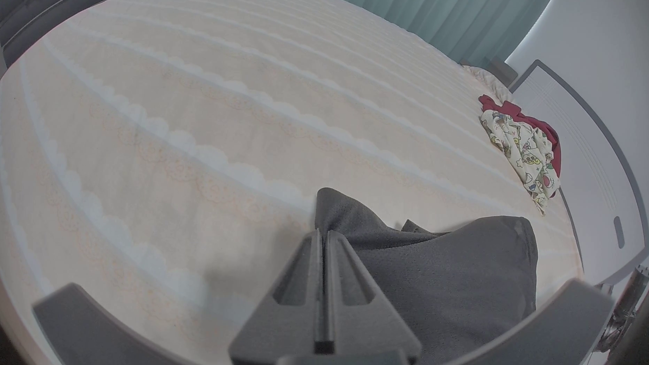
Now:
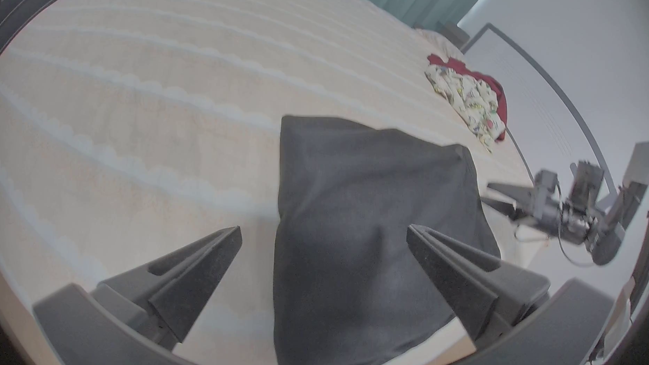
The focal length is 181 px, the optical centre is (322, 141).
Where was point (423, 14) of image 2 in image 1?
[471, 49]
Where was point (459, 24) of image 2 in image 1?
[507, 61]
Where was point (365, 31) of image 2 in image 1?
[416, 68]
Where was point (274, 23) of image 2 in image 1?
[319, 56]
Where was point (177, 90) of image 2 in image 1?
[186, 136]
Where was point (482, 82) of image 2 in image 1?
[538, 130]
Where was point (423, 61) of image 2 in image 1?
[476, 104]
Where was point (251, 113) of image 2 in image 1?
[275, 182]
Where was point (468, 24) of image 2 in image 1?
[516, 60]
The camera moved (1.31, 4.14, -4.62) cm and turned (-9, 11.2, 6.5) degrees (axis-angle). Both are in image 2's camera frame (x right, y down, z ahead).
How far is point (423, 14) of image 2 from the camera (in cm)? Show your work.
In image 1: (471, 49)
Lens distortion: too large to triangulate
Depth by eye ≈ 128.6 cm
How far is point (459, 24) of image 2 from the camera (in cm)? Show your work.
In image 1: (507, 61)
Lens distortion: too large to triangulate
Depth by eye ≈ 123.9 cm
